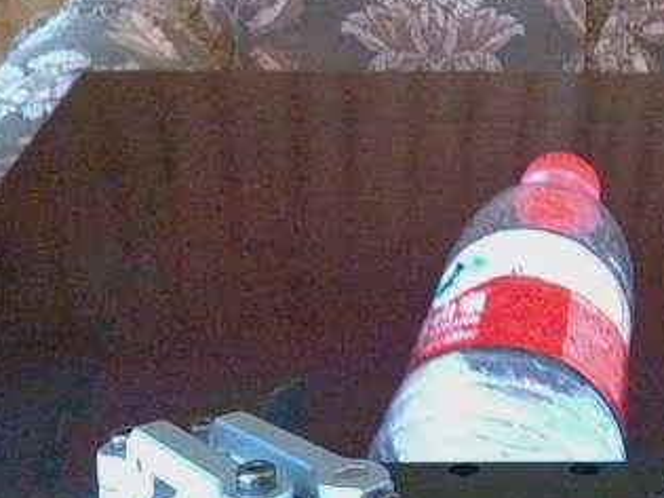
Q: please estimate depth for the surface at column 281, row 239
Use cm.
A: It's about 37.1 cm away.
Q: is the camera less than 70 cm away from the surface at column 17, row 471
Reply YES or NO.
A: YES.
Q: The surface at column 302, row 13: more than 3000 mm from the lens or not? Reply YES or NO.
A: NO.
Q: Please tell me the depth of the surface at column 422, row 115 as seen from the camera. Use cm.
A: I'd say 46.4 cm.
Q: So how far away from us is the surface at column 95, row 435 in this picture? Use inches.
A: 11.2 in, roughly.
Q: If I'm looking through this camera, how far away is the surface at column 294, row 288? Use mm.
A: Approximately 343 mm.
